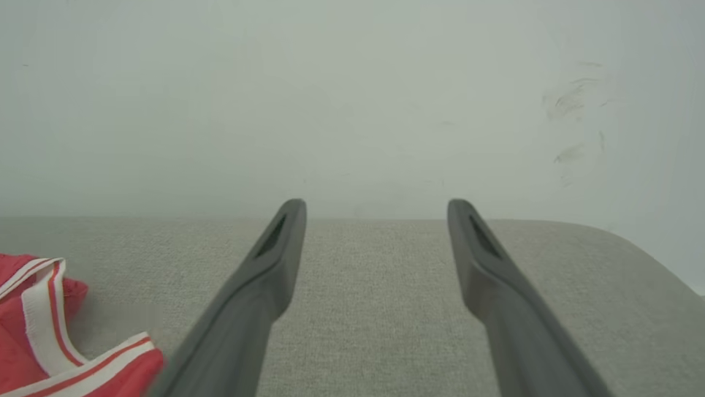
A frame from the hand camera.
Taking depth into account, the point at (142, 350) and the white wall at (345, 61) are 17.2 inches apart.
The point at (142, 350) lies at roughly 8.4 inches from the camera.
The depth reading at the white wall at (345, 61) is 20.4 inches.
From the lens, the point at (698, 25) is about 18.5 inches away.
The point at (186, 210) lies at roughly 25.1 inches from the camera.
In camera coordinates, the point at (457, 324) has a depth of 10.5 inches.
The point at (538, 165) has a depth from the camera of 22.6 inches.
